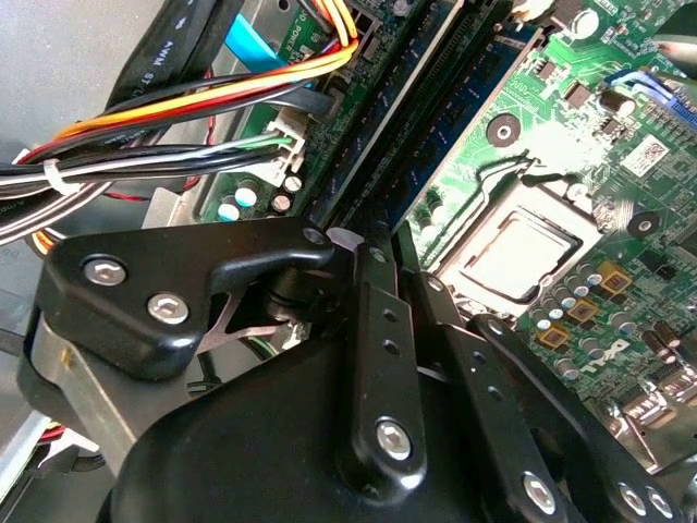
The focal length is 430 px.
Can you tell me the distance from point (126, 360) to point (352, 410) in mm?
37

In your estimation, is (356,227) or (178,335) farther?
(356,227)

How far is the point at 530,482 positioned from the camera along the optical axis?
69 mm

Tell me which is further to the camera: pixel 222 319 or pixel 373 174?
pixel 373 174

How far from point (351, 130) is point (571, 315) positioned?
12.7 cm

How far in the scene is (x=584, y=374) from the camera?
0.222 metres

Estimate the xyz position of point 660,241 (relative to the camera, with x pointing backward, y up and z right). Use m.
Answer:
(-0.177, 0.007, 0.130)

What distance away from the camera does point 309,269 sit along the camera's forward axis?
112mm

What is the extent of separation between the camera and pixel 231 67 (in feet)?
0.488

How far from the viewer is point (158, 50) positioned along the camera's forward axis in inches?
3.48

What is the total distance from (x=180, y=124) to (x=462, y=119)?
0.105 meters

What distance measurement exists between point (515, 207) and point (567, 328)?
7.7 cm

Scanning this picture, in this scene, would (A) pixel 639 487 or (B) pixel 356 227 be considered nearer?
(A) pixel 639 487

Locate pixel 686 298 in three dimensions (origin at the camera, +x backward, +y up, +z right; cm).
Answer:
(-19.4, -1.8, 15.4)

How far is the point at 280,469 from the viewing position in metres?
0.061

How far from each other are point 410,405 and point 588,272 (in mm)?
142

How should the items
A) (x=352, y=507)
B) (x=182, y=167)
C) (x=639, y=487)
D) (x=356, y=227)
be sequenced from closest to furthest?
(x=352, y=507) → (x=639, y=487) → (x=182, y=167) → (x=356, y=227)

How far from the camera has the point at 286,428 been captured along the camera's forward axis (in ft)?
0.220

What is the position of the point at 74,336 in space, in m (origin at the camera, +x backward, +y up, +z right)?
(-0.070, -0.013, -0.044)

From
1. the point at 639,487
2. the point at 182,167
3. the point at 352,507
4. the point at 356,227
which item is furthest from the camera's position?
the point at 356,227

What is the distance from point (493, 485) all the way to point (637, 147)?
0.141 metres

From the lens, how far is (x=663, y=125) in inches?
5.92

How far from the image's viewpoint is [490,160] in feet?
0.517
